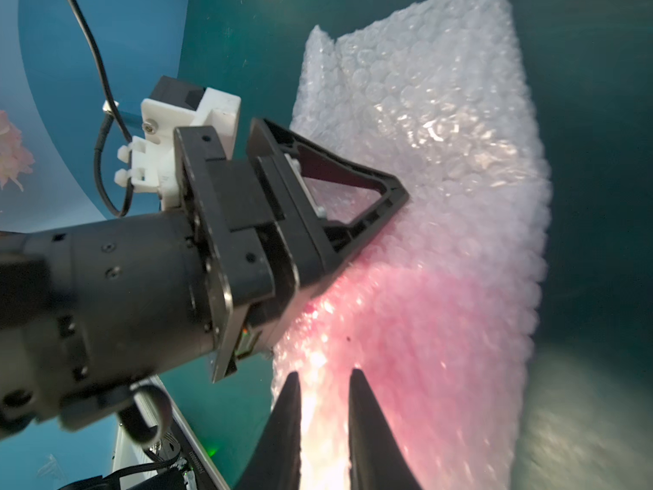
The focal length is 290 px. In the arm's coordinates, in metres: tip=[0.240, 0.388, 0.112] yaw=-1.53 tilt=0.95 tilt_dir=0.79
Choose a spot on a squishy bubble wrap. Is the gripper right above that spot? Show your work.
Squishy bubble wrap: pixel (440, 119)
Going straight down, the gripper lands at: (438, 352)
Error right in the picture: about 0.024 m
Error up in the picture: about 0.110 m
Picture right, in the arm's axes = (cos(yaw), sin(yaw)) = (cos(-1.53), sin(-1.53)) = (0.041, -0.999)
Picture up, in the arm's axes = (-sin(yaw), cos(yaw)) = (0.999, 0.041)
Move = error right * picture right + error up * picture up = 0.024 * (0.041, -0.999) + 0.110 * (0.999, 0.041) = (0.111, -0.019) m
Goal = tip + move = (0.240, 0.388) + (0.111, -0.019) = (0.351, 0.369) m
Length of the move = sqrt(0.111^2 + (-0.019)^2) = 0.113 m
Lined up (within 0.02 m)? 0.113 >= 0.02, so no
